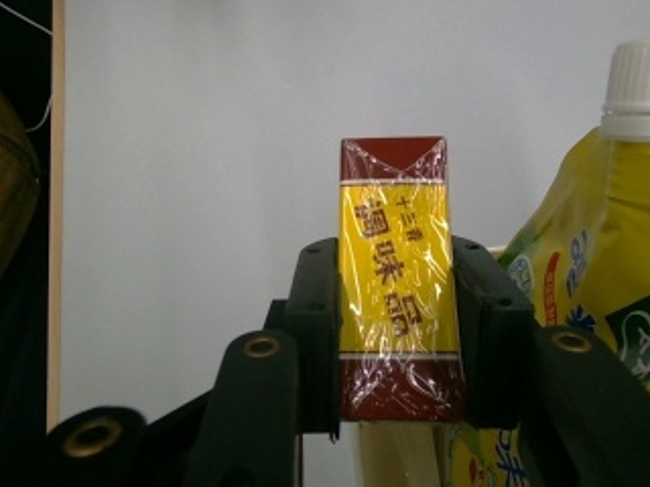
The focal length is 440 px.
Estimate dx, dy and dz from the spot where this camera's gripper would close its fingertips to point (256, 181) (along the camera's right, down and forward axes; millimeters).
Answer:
(-59, -46, 175)

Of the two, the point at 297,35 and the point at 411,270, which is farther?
the point at 297,35

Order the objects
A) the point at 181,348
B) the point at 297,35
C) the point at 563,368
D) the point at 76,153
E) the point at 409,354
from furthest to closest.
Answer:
the point at 297,35 → the point at 76,153 → the point at 181,348 → the point at 409,354 → the point at 563,368

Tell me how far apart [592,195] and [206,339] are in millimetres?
212

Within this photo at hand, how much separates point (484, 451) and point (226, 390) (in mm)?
120

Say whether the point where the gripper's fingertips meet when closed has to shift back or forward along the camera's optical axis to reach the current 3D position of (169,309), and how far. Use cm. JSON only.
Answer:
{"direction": "forward", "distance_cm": 15.3}

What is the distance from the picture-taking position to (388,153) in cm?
11.1

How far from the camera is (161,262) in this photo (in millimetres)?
271

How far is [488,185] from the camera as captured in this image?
294mm

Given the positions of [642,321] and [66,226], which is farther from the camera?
[66,226]

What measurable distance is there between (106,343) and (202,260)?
0.230ft

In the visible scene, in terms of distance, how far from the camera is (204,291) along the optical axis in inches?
10.56

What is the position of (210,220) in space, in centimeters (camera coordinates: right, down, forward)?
(-7.1, -1.5, 27.9)

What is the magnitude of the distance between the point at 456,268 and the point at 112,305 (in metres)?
0.230

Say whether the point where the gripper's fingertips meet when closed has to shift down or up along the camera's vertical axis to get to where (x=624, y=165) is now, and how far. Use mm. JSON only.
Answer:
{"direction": "up", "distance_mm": 25}

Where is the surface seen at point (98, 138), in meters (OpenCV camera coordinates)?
(-0.144, -0.067, 0.290)

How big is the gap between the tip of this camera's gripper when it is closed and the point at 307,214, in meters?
0.175

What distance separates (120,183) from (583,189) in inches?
10.13

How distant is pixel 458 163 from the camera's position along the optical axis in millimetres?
297

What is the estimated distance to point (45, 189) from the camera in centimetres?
37.0

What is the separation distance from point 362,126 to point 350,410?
0.243 meters

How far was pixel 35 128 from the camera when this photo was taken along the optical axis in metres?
0.372

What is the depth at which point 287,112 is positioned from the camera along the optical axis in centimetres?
30.0

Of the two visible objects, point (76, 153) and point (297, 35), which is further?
point (297, 35)

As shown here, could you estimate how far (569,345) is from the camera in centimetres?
6.9

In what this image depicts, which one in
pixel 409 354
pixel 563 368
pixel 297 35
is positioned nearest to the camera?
pixel 563 368

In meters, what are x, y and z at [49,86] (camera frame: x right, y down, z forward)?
(-0.225, -0.129, 0.373)
